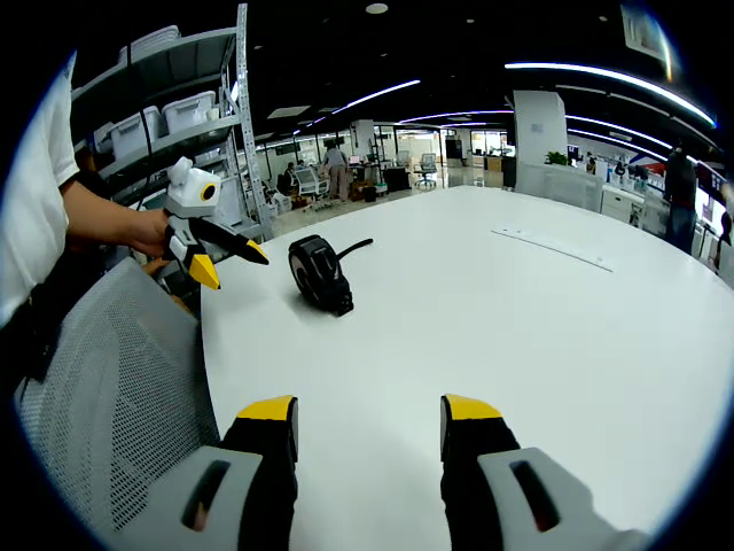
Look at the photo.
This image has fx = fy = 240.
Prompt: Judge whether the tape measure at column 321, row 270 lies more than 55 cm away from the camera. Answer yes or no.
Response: No

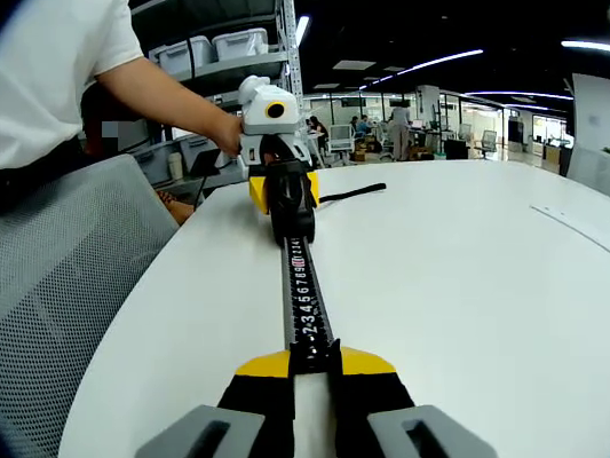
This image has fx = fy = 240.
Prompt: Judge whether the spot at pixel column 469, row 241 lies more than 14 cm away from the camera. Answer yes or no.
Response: Yes

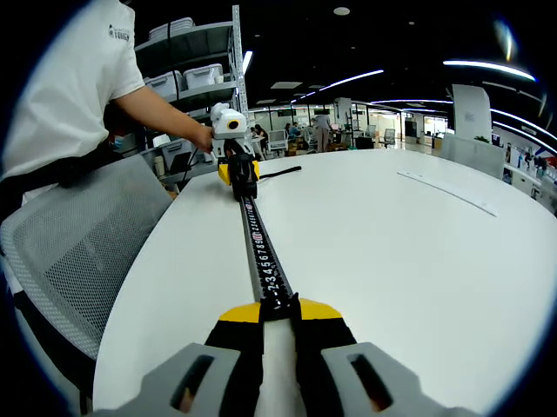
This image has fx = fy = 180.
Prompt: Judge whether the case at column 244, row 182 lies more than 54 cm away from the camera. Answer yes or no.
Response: No

